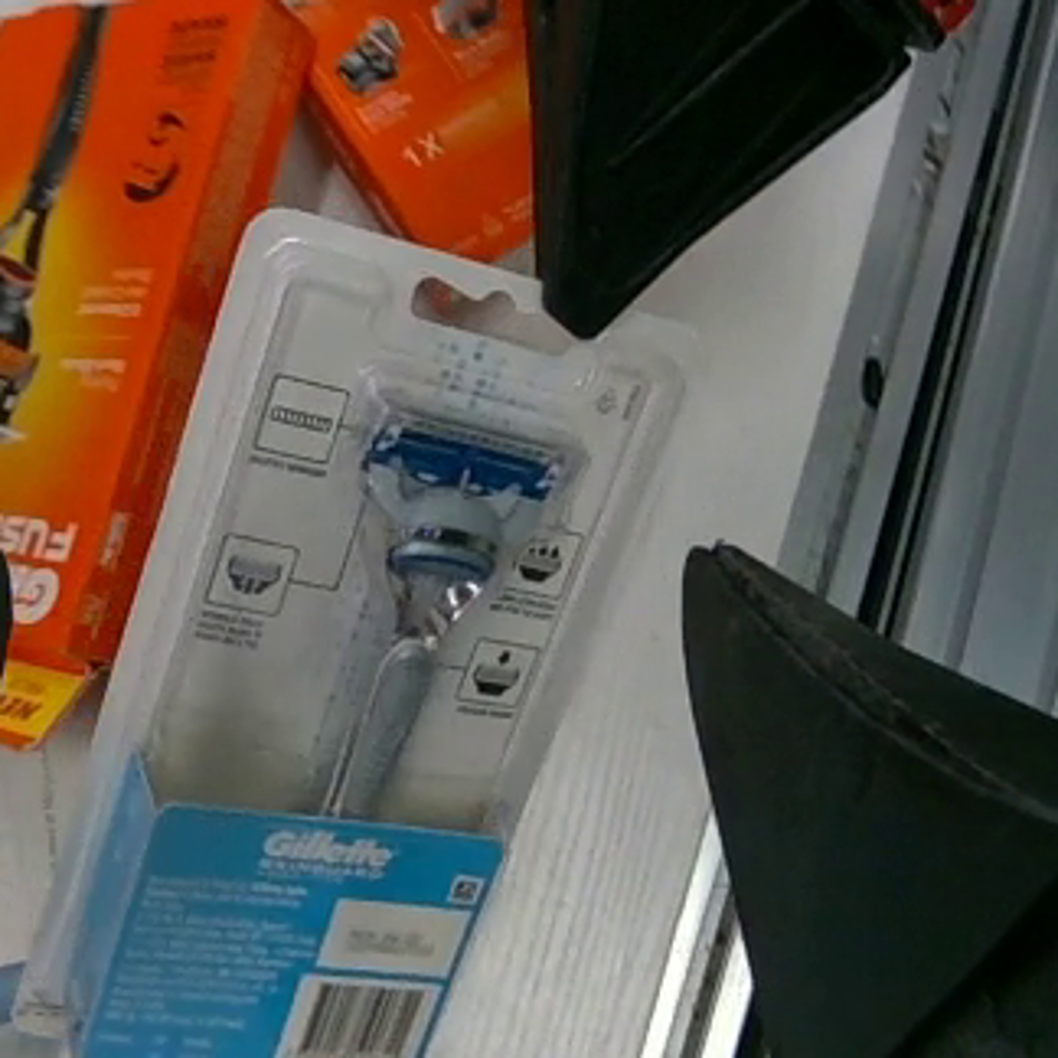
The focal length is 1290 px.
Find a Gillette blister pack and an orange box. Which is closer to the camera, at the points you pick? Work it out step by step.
Gillette blister pack: pixel (416, 471), depth ≈ 25.2 cm
Orange box: pixel (125, 128), depth ≈ 33.4 cm
Comparison: 25.2 < 33.4
Closer to the camera: Gillette blister pack
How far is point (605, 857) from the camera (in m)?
0.352
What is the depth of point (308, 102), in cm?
35.5
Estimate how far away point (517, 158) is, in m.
0.345
